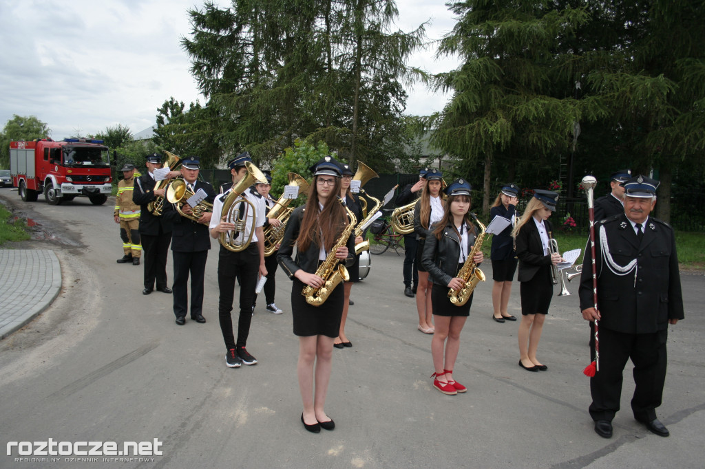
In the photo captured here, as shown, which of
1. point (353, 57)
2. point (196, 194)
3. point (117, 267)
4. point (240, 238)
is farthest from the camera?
point (353, 57)

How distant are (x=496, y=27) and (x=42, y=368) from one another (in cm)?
1409

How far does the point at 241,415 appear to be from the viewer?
4035 mm

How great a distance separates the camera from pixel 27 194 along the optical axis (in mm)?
25172

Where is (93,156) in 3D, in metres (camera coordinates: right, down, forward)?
(-12.36, -3.74, 23.36)

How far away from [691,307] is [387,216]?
886cm

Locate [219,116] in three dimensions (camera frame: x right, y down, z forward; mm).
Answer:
(-6697, -5967, 24688)

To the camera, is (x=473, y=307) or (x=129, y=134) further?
(x=129, y=134)

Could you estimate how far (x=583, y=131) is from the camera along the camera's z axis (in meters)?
17.1

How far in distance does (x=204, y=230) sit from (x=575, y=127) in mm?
12376

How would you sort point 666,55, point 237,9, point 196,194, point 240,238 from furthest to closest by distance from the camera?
point 237,9
point 666,55
point 196,194
point 240,238

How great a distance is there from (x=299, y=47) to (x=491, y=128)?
916 centimetres

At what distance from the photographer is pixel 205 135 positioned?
25.1 meters

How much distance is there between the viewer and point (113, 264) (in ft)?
34.1

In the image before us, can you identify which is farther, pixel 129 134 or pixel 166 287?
pixel 129 134

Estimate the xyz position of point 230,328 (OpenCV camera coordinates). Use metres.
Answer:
(-1.26, 0.97, 5.03)

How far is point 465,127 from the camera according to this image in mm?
14414

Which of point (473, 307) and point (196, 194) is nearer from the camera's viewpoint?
point (196, 194)

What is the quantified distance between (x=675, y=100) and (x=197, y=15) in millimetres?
22364

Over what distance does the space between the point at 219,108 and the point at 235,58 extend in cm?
382

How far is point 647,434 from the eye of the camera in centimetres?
387

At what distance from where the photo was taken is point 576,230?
16.8 meters

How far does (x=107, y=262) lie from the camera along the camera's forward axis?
417 inches
